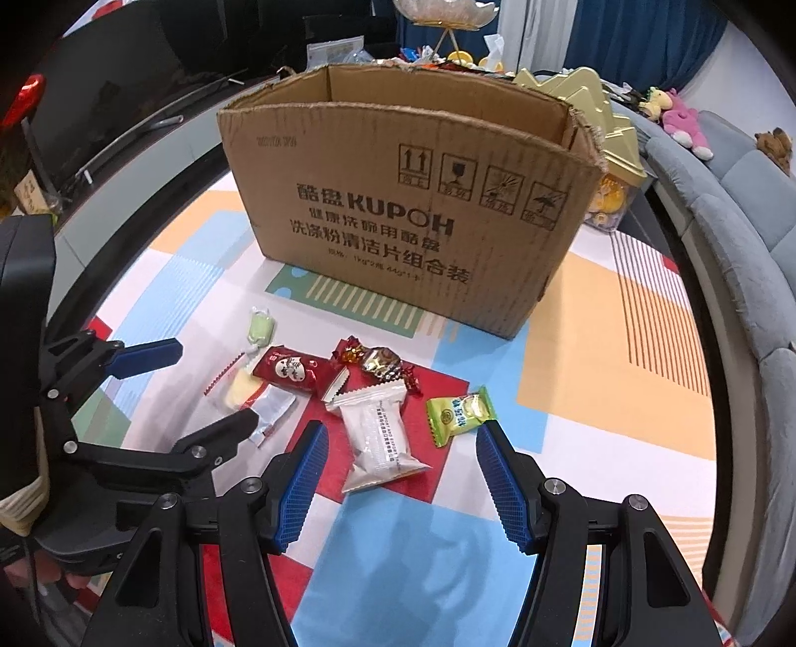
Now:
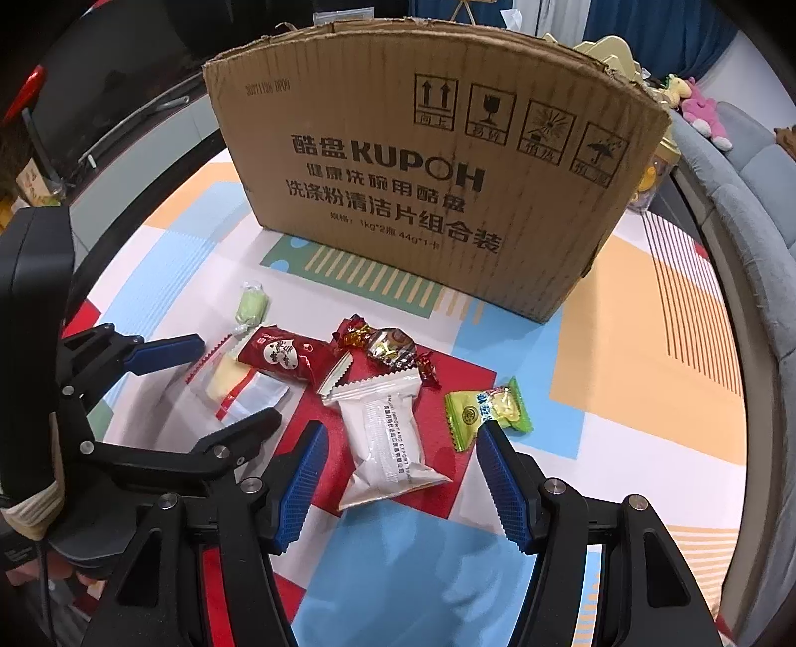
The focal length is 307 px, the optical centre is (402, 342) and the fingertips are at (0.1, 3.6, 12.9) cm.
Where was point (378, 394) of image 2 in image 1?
[371, 400]
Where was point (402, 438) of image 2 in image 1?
[391, 434]
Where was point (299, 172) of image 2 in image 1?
[302, 214]
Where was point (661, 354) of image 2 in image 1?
[622, 361]
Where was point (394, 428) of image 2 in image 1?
[385, 426]
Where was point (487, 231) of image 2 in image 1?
[458, 266]
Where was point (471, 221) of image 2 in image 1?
[445, 258]
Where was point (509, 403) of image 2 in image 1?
[479, 406]
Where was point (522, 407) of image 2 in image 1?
[491, 409]
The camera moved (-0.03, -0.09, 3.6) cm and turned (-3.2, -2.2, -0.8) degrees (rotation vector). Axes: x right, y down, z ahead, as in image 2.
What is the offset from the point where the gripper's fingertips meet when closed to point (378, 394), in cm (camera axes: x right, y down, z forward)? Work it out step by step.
In image 1: (371, 400)
Lens distortion: small
Corrected for the turn = (371, 400) rotated by (3.2, 2.2, 0.8) degrees = (382, 382)
Disparity in y = 382 - 394 = -12 px
Pixels from centre = 382 - 342 = 40 px
Depth = (focal length * move down - pixels from centre * move ahead) / disparity = (307 * (-0.09) - 40 * 3.6) / (-12) = (-27.63 - 144) / (-12) = -171.63 / (-12) = 14.3 cm
Right of the camera = (x - centre x) * depth / focal length = (378 - 402) * 14.3 / 307 = -1.1 cm
Down from the camera = (y - centre y) * depth / focal length = (394 - 342) * 14.3 / 307 = 2.4 cm
Offset = (right, down, depth) - fingertips = (-1.1, 2.4, 14.3) - (0.1, 3.6, 12.9) = (-1.2, -1.2, 1.4) cm
Would the fingertips close on that exact spot? no
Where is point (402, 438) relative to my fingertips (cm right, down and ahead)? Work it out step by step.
In image 1: (391, 434)
Lens distortion: small
Corrected for the turn = (391, 434) rotated by (3.2, 2.2, 0.8) degrees = (402, 415)
Disparity in y = 415 - 438 = -23 px
Pixels from centre = 415 - 342 = 73 px
Depth = (focal length * move down - pixels from centre * move ahead) / disparity = (307 * (-0.09) - 73 * 3.6) / (-23) = (-27.63 - 262.8) / (-23) = -290.43 / (-23) = 12.6 cm
Right of the camera = (x - centre x) * depth / focal length = (402 - 402) * 12.6 / 307 = 0.0 cm
Down from the camera = (y - centre y) * depth / focal length = (438 - 342) * 12.6 / 307 = 3.9 cm
Offset = (right, down, depth) - fingertips = (0.0, 3.9, 12.6) - (0.1, 3.6, 12.9) = (-0.1, 0.3, -0.3) cm
Would the fingertips close on that exact spot? yes
